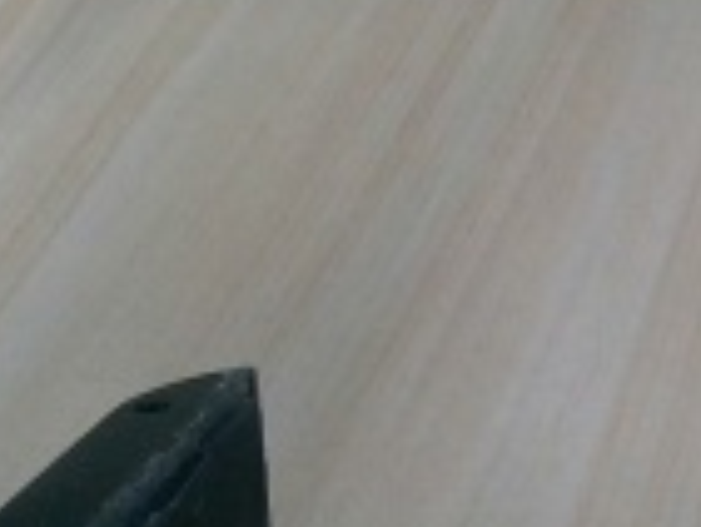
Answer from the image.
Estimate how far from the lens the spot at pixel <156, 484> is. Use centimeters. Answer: 7.7
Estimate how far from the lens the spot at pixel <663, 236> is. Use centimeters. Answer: 16.1
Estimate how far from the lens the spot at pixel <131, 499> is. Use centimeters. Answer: 7.5
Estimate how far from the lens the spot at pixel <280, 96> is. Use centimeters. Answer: 17.9
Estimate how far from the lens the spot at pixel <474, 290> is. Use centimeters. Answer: 15.7
